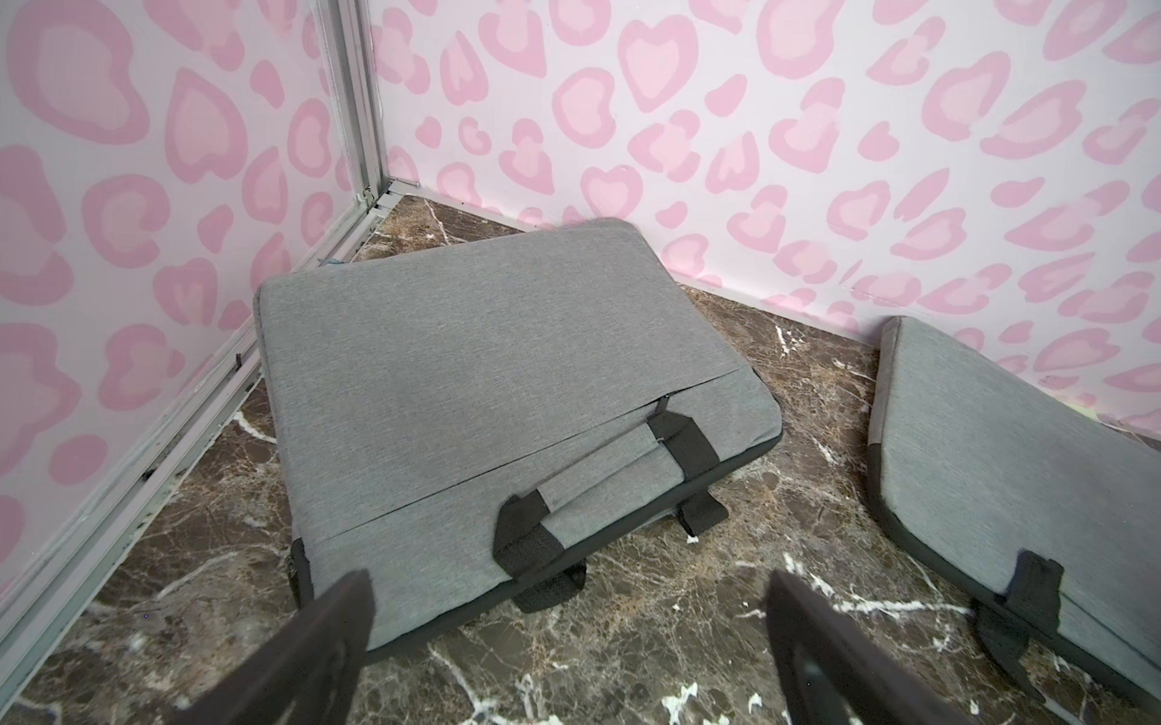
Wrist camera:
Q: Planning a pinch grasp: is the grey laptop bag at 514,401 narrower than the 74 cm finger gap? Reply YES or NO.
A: YES
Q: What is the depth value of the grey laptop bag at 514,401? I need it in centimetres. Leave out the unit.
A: 32.0
